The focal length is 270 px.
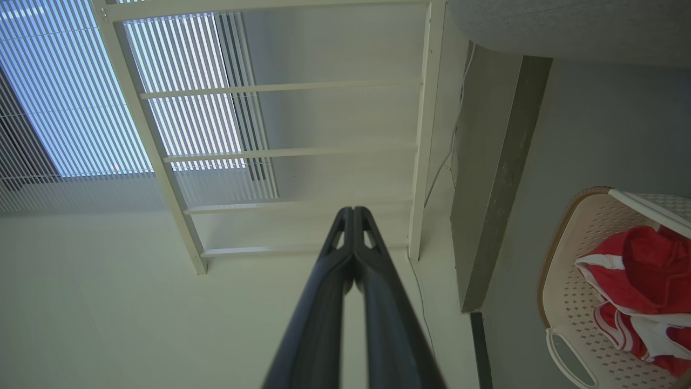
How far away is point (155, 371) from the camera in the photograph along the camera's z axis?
37.30 inches

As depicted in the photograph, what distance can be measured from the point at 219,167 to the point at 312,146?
366mm

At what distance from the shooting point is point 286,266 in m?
1.059

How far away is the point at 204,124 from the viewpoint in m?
0.851

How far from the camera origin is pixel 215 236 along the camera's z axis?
1.082 m

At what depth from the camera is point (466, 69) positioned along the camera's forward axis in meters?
0.862

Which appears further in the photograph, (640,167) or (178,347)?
(178,347)

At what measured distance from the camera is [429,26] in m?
0.666

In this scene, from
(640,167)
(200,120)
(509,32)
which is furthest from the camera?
(200,120)

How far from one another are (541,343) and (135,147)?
1583 mm

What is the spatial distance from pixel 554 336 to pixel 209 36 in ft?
3.525

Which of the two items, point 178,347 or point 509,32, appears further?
point 178,347

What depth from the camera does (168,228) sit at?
1117mm

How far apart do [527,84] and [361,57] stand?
53.3 cm

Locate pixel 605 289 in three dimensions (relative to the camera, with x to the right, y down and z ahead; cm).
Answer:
(39.0, 14.4, 37.7)

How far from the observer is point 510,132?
26.07 inches

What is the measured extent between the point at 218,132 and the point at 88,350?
1020mm

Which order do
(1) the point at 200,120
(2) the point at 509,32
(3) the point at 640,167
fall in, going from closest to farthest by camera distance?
(2) the point at 509,32, (3) the point at 640,167, (1) the point at 200,120

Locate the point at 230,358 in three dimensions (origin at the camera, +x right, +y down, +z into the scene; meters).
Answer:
(-0.425, 0.612, 0.957)

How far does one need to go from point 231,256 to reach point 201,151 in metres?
0.441

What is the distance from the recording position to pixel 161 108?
81.1cm

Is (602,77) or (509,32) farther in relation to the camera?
(602,77)

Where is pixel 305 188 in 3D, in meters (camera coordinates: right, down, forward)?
(-0.167, -0.017, 1.120)
